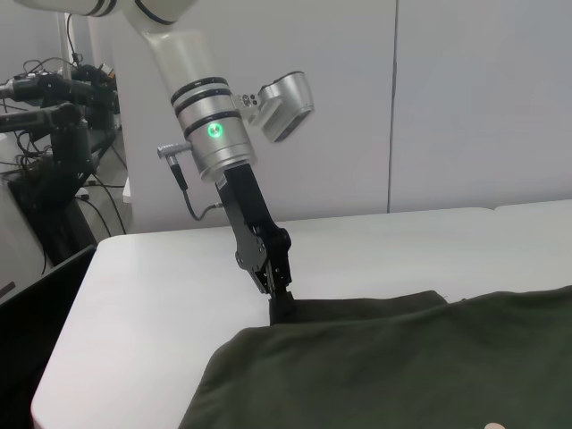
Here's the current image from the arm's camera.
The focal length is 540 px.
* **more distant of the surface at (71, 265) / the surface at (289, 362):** the surface at (71, 265)
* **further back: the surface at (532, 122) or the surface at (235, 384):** the surface at (532, 122)
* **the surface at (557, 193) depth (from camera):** 90 cm
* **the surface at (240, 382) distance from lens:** 43 cm
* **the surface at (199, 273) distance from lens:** 66 cm
